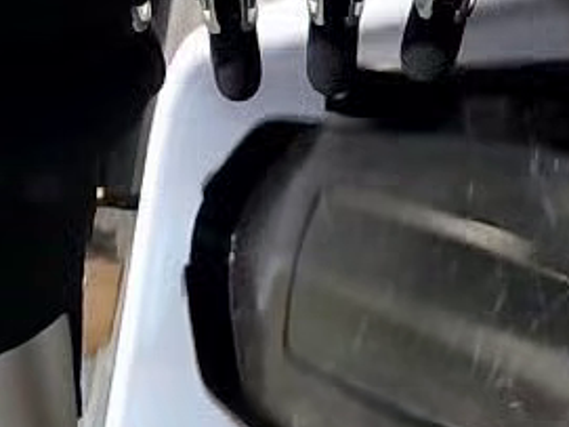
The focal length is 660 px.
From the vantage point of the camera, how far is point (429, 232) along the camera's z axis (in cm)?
19.2

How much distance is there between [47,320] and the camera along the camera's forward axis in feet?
0.261

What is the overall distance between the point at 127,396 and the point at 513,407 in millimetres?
241

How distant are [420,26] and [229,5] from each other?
4.3cm

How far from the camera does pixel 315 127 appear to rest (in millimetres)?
239

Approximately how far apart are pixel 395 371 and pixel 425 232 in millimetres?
42

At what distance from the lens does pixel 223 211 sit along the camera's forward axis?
0.288 metres

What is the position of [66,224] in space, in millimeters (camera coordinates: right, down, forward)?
(-24, 1, 74)

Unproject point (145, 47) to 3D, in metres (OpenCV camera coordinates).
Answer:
(-0.015, -0.018, 0.070)

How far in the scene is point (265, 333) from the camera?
25.1 cm

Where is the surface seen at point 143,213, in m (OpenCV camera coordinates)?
(-0.071, 0.000, 0.338)

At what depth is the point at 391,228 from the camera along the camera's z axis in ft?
0.668

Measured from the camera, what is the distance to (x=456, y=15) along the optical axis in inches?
5.45

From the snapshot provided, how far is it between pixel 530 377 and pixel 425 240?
4.8cm

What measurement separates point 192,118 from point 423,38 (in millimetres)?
191

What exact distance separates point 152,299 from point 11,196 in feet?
0.931

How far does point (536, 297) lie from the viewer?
168mm

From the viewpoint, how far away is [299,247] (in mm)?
241
